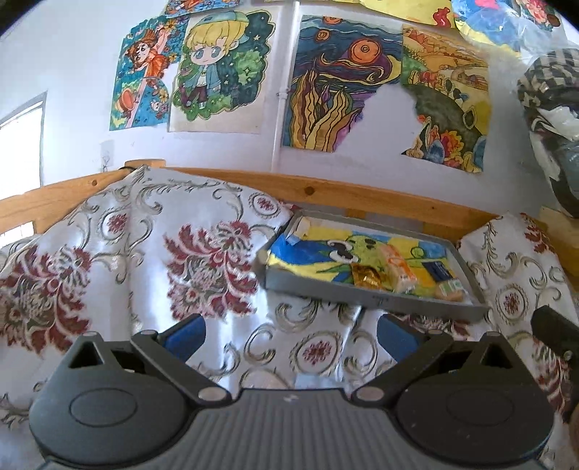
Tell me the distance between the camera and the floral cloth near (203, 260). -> 388 mm
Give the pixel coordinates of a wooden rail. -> (362, 197)
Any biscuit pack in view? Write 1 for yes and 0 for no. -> 1
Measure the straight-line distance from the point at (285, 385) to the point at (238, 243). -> 229 mm
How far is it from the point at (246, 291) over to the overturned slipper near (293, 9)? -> not in the image
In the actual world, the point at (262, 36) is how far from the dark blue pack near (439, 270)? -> 690 mm
